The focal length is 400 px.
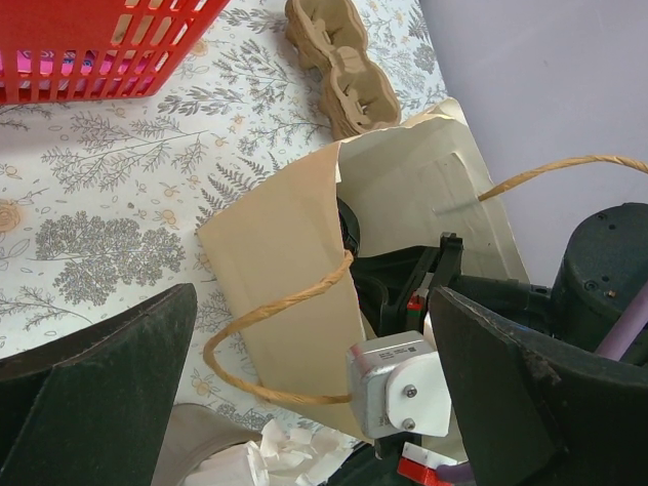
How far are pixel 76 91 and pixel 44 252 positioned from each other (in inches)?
6.02

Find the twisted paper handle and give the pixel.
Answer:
[267, 309]

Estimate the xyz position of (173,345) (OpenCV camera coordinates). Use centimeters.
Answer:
(-4.8, 3.3, 12.7)

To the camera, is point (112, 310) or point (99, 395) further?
point (112, 310)

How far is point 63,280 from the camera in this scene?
35.8 centimetres

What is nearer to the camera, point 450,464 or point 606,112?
point 450,464

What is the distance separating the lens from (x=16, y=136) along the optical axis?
0.360m

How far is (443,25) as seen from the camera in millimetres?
763

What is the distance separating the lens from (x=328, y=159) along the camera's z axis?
0.233 metres

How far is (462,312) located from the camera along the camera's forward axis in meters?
0.119

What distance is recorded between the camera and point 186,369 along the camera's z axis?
40.2 centimetres

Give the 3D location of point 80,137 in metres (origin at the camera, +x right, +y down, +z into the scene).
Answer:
(-0.240, -0.104, 0.389)

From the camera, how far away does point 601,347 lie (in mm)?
171

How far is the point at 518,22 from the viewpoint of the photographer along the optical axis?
663mm

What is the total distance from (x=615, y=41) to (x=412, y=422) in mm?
653

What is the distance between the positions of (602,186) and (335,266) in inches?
22.09

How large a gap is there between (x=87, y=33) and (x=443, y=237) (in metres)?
0.294

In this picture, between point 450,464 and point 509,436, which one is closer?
point 509,436
